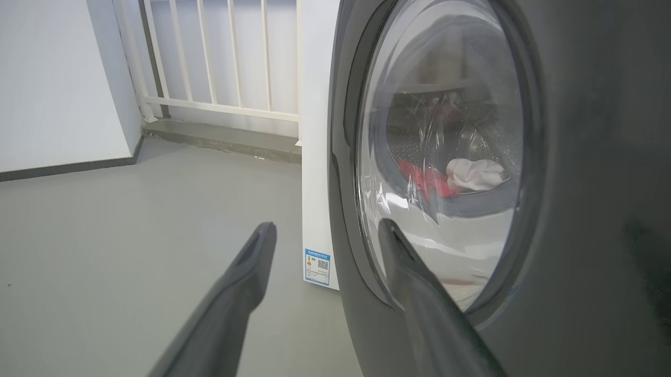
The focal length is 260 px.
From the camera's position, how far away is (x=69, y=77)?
969 mm

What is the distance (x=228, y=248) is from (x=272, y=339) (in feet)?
1.004

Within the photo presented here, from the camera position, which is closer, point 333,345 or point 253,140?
point 333,345

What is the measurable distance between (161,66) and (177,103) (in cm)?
19.9

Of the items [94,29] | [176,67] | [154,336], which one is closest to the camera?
[154,336]

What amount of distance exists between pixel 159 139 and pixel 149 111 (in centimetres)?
17.8

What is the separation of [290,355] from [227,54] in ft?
4.135

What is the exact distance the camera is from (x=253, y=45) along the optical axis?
3.745 feet

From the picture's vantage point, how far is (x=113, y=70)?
109.9cm

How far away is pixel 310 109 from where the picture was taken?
0.430 meters

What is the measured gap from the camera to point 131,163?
1.194 meters

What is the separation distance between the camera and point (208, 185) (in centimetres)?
106.0

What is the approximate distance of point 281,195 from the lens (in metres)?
1.029

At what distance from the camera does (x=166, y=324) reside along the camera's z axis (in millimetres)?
520

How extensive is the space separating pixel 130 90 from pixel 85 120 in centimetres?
31.4

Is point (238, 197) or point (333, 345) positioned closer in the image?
point (333, 345)

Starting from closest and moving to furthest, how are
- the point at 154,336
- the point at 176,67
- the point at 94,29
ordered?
the point at 154,336, the point at 94,29, the point at 176,67

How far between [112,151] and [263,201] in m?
0.806

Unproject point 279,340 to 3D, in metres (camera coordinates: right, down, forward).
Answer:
(-0.113, 0.321, 0.518)

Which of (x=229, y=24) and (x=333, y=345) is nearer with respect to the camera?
(x=333, y=345)

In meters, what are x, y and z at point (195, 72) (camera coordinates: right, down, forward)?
(-0.715, -0.575, 1.292)

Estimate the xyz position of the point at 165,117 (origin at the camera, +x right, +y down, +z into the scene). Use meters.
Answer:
(-1.037, -0.410, 1.548)

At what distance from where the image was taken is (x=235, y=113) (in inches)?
52.60
